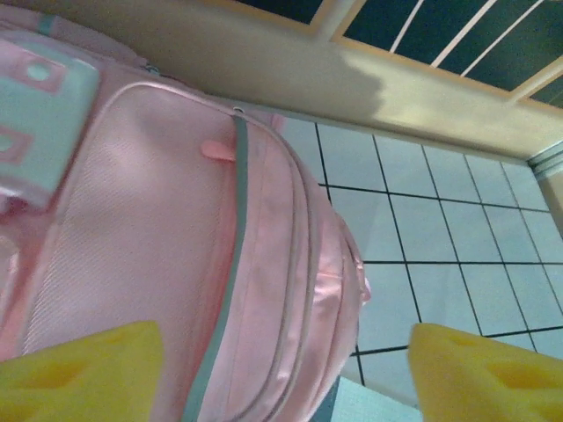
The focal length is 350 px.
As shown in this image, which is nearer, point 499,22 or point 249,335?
point 249,335

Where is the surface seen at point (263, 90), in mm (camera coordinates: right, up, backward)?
(-21, 158, -450)

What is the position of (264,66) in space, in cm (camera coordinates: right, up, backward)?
(-1.9, 17.6, -41.5)

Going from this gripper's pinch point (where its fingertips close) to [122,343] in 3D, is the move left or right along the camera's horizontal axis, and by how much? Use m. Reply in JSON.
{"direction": "left", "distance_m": 0.036}

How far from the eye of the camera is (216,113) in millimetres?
258

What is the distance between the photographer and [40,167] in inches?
8.06

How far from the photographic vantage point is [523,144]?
2.195ft

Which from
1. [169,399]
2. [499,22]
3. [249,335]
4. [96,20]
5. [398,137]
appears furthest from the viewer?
[398,137]

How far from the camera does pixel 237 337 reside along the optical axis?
209 millimetres

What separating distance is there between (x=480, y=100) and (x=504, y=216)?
20.0 centimetres

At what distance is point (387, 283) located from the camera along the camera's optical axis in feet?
1.382

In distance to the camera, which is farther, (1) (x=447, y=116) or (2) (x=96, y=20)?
(1) (x=447, y=116)

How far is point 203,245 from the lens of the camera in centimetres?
22.1

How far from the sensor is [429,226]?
19.47 inches

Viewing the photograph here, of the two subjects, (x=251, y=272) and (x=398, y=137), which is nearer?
(x=251, y=272)

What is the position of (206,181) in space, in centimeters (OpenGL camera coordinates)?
(-5.0, 2.1, -23.5)

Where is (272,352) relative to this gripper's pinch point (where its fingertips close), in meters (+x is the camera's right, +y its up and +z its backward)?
(-0.006, -0.053, -0.121)

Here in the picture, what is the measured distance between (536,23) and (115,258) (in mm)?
516

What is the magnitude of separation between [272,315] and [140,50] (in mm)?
319

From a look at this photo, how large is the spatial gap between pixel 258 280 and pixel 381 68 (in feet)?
1.134

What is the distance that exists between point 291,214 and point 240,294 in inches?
2.82

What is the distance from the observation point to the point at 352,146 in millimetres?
494

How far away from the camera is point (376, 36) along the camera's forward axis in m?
0.399

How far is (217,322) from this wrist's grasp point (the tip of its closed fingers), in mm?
123

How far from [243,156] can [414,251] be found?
0.310 meters

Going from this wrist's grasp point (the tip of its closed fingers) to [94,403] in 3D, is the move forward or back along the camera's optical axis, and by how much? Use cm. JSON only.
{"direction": "back", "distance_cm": 3.1}

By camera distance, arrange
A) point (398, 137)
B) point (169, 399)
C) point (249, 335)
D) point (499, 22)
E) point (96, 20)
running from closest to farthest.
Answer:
1. point (169, 399)
2. point (249, 335)
3. point (96, 20)
4. point (499, 22)
5. point (398, 137)
